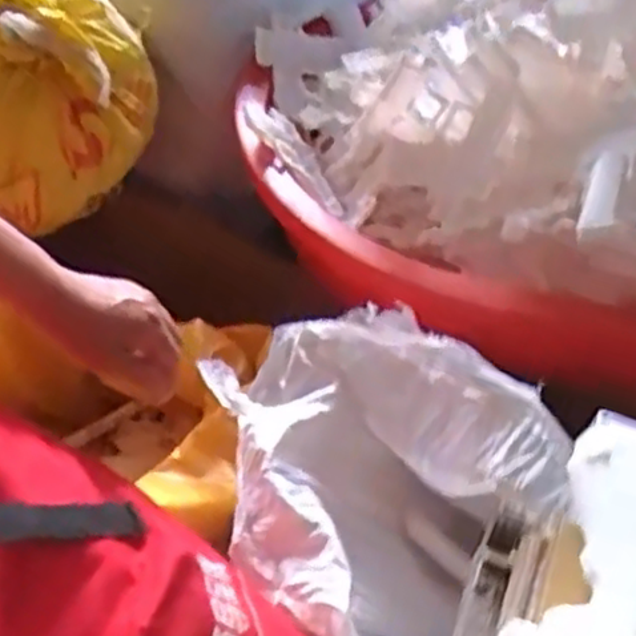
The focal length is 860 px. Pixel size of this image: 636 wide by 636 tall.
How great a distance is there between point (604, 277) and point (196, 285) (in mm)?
561

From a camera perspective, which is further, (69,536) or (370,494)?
(370,494)

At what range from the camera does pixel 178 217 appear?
3.866 feet

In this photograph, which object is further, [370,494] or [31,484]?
[370,494]

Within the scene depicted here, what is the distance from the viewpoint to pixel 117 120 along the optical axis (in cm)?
95.3

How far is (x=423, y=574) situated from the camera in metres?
0.77

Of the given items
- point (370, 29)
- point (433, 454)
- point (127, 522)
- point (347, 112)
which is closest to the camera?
point (127, 522)

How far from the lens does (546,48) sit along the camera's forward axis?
2.809 ft

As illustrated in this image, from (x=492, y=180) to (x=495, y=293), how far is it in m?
0.13

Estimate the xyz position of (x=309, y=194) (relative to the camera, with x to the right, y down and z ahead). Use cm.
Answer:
(-0.9, -12.3, 86.6)

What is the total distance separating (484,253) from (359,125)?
8.30 inches

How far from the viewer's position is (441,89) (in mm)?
886

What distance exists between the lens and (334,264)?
0.85 meters

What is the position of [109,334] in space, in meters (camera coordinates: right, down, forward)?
(-0.145, 0.012, 0.593)

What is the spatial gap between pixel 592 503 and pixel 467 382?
0.40 meters

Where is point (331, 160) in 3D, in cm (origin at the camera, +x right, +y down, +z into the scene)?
(1.5, -17.6, 96.9)

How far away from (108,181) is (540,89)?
46.8cm

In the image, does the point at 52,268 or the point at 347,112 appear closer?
the point at 52,268

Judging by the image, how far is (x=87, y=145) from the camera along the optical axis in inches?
36.83

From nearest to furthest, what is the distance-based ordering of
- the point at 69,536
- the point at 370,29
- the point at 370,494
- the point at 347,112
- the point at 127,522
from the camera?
1. the point at 69,536
2. the point at 127,522
3. the point at 370,494
4. the point at 347,112
5. the point at 370,29

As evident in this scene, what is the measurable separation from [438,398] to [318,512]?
0.452ft

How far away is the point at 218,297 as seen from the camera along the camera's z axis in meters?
1.15

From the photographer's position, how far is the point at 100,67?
89.4 cm
